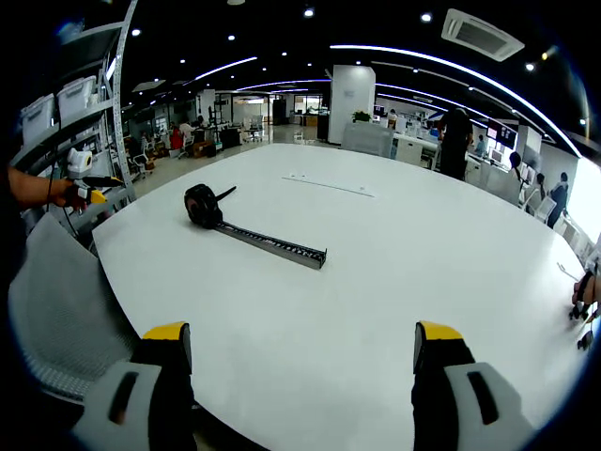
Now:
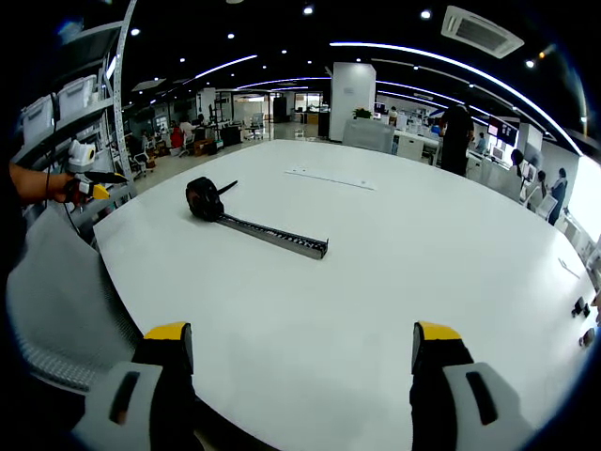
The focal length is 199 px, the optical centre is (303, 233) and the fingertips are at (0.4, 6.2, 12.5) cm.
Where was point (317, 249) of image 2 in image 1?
[315, 259]
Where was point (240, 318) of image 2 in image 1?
[239, 326]
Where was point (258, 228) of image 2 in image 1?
[257, 237]
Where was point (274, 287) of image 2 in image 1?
[273, 297]
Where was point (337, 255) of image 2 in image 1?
[336, 264]
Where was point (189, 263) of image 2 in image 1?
[187, 271]
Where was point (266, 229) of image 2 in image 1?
[264, 238]
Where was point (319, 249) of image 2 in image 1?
[318, 259]
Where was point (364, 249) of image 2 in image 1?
[363, 258]
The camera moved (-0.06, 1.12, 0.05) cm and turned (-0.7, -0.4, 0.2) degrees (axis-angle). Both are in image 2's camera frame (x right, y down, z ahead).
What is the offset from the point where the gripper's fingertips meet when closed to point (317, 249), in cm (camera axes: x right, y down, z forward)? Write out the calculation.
Same point in image 1: (315, 259)
Lens distortion: small
Without the rotation = (315, 259) rotated by (0.7, 0.4, -0.2) degrees = (316, 256)
Shift in y = 256 - 249 = 7 px, too small to triangulate
Depth ≈ 30.1 cm
Right of the camera = (x - centre x) * depth / focal length = (317 - 303) * 30.1 / 199 = 2.1 cm
Down from the camera = (y - centre y) * depth / focal length = (249 - 233) * 30.1 / 199 = 2.4 cm
Offset = (right, down, depth) - fingertips = (2.1, 2.4, 30.1) - (0.4, 6.2, 12.5) = (1.7, -3.8, 17.6) cm
Between the fingers? no
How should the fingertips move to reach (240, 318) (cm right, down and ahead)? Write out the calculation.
Same point in image 1: (239, 326)
Lens distortion: too large to triangulate
Depth ≈ 21.3 cm
Right of the camera ≈ -7.5 cm
Down from the camera ≈ 10.2 cm
Offset = (right, down, depth) - fingertips = (-7.5, 10.2, 21.3) - (0.4, 6.2, 12.5) = (-7.9, 4.0, 8.8) cm
Between the fingers? no
